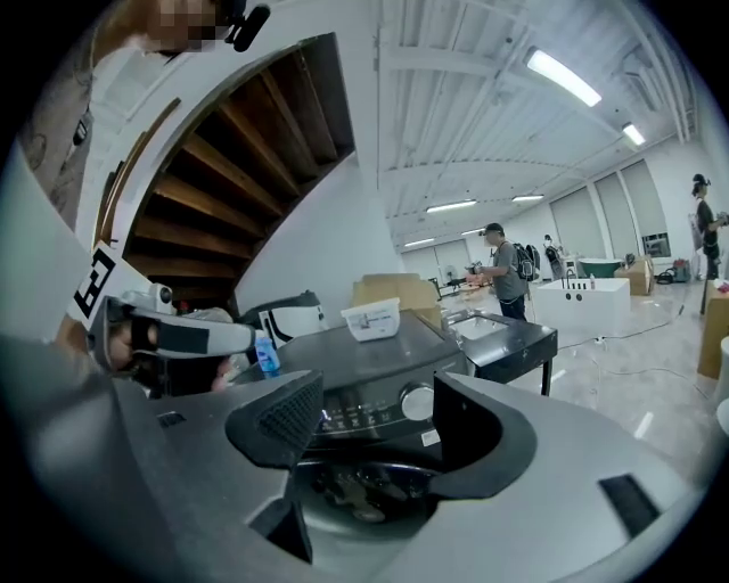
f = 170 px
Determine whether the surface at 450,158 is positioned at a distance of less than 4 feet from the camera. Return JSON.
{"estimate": false}
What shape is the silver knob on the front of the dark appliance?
The silver knob is round.
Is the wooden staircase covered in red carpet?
No, the staircase shows bare brown wood with no red carpet in view.
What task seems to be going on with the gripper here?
It looks like someone is using the gripper at a front-loading washer or dryer, perhaps to handle laundry.
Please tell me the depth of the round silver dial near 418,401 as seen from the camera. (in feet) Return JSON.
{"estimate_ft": 0.8}
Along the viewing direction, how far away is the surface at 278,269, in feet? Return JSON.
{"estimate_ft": 5.5}
